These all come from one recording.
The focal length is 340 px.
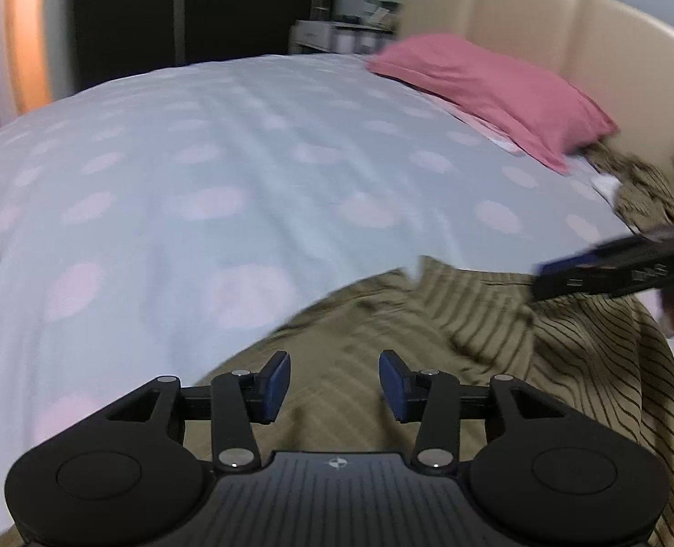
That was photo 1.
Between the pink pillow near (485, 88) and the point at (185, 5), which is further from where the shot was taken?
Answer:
point at (185, 5)
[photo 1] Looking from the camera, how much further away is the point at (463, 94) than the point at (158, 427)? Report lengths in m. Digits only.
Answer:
0.658
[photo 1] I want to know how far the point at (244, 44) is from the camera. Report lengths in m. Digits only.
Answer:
1.643
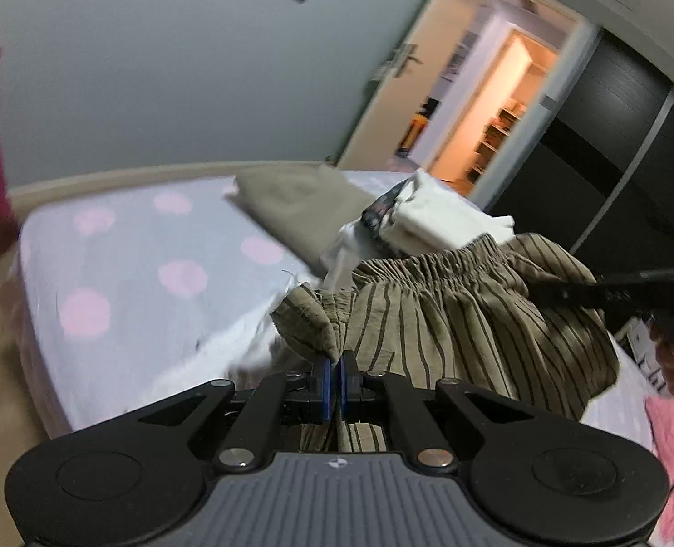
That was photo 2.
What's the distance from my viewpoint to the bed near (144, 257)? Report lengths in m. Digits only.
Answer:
0.432
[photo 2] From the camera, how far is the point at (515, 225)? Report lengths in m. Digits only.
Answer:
2.195
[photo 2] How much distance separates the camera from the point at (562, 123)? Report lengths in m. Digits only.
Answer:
1.802
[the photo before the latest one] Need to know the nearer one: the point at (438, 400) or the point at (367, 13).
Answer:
point at (438, 400)
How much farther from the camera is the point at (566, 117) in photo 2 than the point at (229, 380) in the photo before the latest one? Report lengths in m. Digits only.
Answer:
1.671
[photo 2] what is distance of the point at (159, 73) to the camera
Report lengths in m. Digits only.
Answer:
1.020
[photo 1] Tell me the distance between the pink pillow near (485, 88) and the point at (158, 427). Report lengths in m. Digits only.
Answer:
0.868
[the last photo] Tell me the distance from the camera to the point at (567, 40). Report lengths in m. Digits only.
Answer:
1.526
